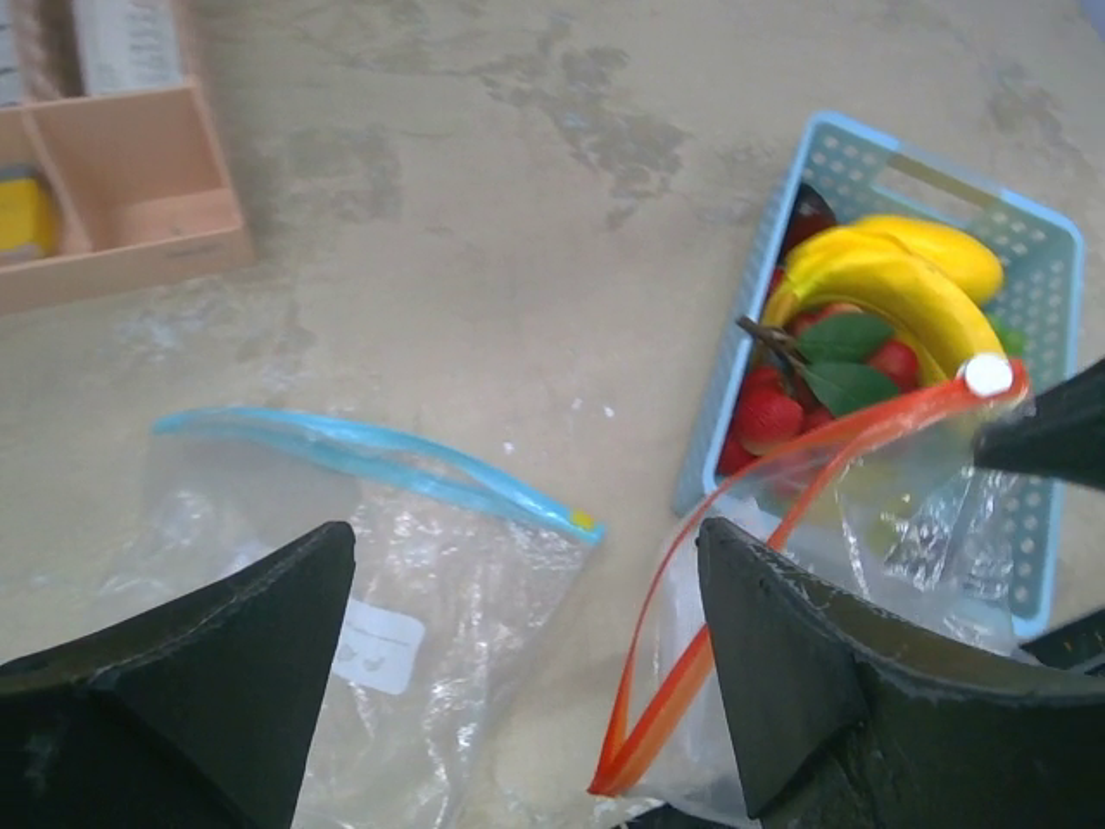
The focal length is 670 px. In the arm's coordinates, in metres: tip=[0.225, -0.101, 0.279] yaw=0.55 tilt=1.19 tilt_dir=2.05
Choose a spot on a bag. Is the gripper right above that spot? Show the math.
Bag: pixel (876, 499)
Going straight down, the gripper lands at: (467, 618)
Offset right in the image ≈ 0.136 m
Offset up in the image ≈ 0.028 m
Image right, in the arm's axes = (cos(yaw), sin(yaw)) = (cos(0.55), sin(0.55)) = (0.853, 0.523)
Image up, in the arm's axes = (-sin(yaw), cos(yaw)) = (-0.523, 0.853)
Move = offset right × image right + offset up × image up = 0.136 × (0.853, 0.523) + 0.028 × (-0.523, 0.853) = (0.101, 0.095) m
New position = tip + move = (0.225, -0.101) + (0.101, 0.095) = (0.326, -0.006) m
Length of the move = √(0.101² + 0.095²) = 0.139 m
Lined up (within 0.02 m)? 0.139 ≥ 0.02, so no
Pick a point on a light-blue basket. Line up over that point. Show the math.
Light-blue basket: pixel (865, 171)
Going straight down, the gripper lands at: (467, 618)
Offset right in the image ≈ 0.262 m
Offset up in the image ≈ 0.299 m
Image right, in the arm's axes = (cos(yaw), sin(yaw)) = (cos(0.55), sin(0.55)) = (0.853, 0.523)
Image up, in the arm's axes = (-sin(yaw), cos(yaw)) = (-0.523, 0.853)
Move = offset right × image right + offset up × image up = 0.262 × (0.853, 0.523) + 0.299 × (-0.523, 0.853) = (0.067, 0.392) m
New position = tip + move = (0.225, -0.101) + (0.067, 0.392) = (0.292, 0.291) m
Length of the move = √(0.067² + 0.392²) = 0.398 m
Already lined up (within 0.02 m)? 0.398 ≥ 0.02, so no
